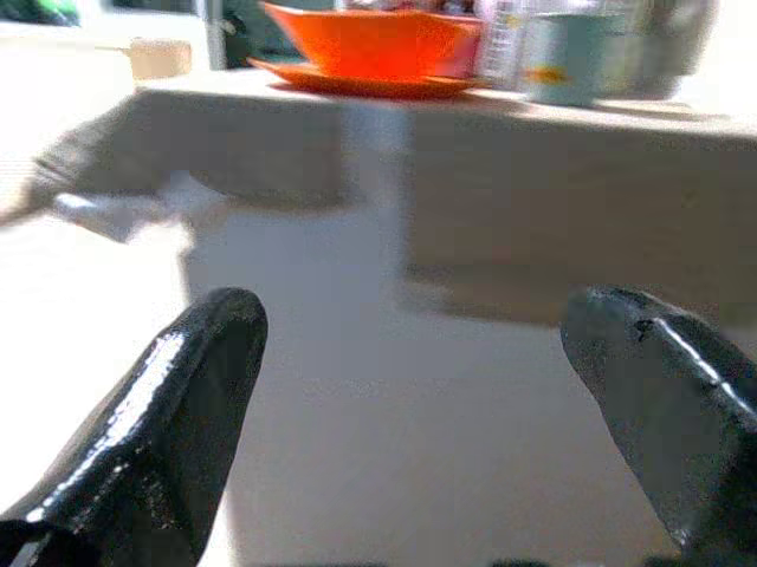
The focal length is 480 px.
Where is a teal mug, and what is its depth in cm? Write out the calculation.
Position in the image: (565, 53)
Edge pixels: (529, 53), (602, 63)
Apparent size = √((602 - 529)² + (63 - 53)²) = 74 px
Actual size ≈ 6.8 cm
Depth = focal length · actual size / apparent size = 480 · 6.8 / 74 = 44.1 cm
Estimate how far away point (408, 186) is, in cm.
39.7
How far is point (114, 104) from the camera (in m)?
0.392
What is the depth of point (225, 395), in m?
0.078
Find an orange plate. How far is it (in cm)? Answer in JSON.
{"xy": [303, 76], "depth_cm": 40.7}
